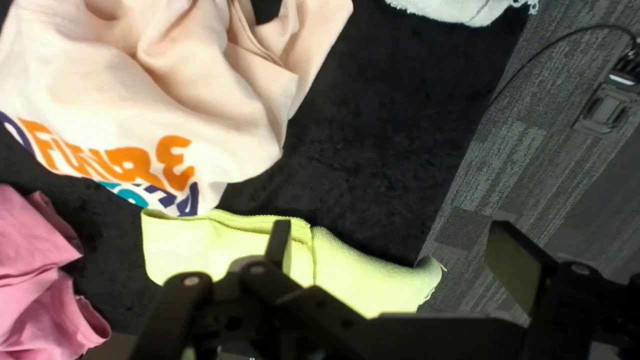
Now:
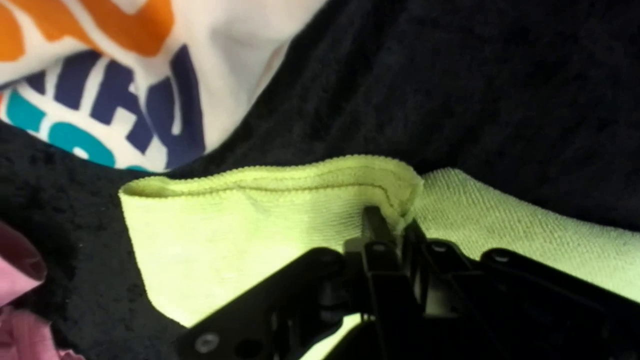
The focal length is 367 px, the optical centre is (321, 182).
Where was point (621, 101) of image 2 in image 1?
[399, 205]
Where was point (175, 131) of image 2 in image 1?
[186, 210]
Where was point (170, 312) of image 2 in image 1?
[157, 280]
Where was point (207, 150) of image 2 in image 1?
[198, 215]
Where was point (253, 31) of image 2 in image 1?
[224, 185]
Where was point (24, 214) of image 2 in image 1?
[73, 213]
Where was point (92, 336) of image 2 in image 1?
[97, 289]
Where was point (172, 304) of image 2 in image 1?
[159, 276]
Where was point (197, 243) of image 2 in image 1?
[179, 245]
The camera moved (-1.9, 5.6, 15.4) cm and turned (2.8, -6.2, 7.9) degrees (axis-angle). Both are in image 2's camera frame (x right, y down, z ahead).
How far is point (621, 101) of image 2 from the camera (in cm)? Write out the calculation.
In image 1: (399, 205)
Lens distortion: small
Without the rotation = (399, 205) rotated by (-2.8, 6.2, -7.9) degrees = (446, 210)
Parallax in x = 446 − 621 = -175 px
Pixels from centre = 446 − 321 = 125 px
Depth = (focal length × move right − pixels from centre × move ahead) / parallax = (367 × (-1.9) − 125 × 15.4) / (-175) = (-697.3 − 1925) / (-175) = -2622.3 / (-175) = 15.0 cm
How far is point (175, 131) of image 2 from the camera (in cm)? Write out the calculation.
In image 1: (186, 210)
Lens distortion: small
Without the rotation = (186, 210) rotated by (-2.8, 6.2, -7.9) degrees = (235, 242)
Parallax in y = 242 − 131 = 111 px
Pixels from centre = 242 − 182 = 60 px
Depth = (focal length × move down − pixels from centre × move ahead) / parallax = (367 × 5.6 − 60 × 15.4) / 111 = (2055.2 − 924) / 111 = 1131.2 / 111 = 10.2 cm
